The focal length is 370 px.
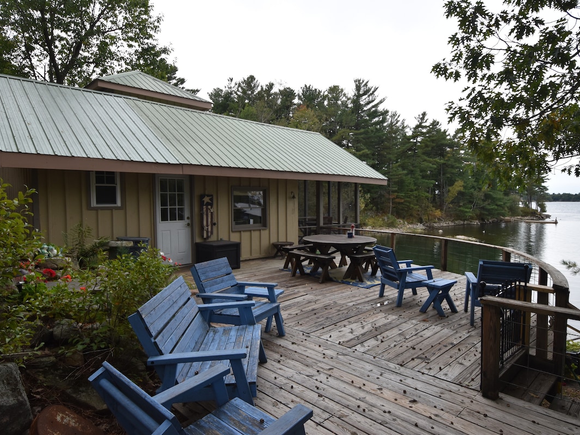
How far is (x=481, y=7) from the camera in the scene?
4102mm

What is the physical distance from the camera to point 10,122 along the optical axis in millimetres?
5926

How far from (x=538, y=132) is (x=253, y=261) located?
6.55m

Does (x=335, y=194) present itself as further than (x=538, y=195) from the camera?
No

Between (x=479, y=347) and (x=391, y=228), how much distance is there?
2804 cm

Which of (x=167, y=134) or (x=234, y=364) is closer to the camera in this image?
(x=234, y=364)

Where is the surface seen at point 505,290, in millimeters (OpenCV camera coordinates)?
(2142, 722, 3663)

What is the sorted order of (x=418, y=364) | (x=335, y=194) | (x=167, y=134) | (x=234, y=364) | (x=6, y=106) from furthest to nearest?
(x=335, y=194), (x=167, y=134), (x=6, y=106), (x=418, y=364), (x=234, y=364)

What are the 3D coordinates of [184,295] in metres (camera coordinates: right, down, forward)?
(-0.89, 0.66, 3.13)

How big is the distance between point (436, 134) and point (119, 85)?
100 ft

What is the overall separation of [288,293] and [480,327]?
2786 mm

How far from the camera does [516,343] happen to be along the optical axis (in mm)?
3452

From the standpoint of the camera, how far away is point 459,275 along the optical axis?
7.89 meters

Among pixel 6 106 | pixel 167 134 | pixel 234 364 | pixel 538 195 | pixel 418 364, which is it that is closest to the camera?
pixel 234 364

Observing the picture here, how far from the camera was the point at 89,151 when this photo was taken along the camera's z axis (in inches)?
239

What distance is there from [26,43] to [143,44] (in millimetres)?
5361

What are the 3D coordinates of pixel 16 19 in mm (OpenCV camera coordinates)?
(-12612, -9122, 17066)

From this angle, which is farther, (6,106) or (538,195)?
(538,195)

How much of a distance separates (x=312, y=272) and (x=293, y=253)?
1.79ft

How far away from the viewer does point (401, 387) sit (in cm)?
304

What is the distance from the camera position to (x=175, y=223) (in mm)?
7915

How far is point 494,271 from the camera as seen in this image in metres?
4.42

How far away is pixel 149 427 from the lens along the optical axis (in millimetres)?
1532
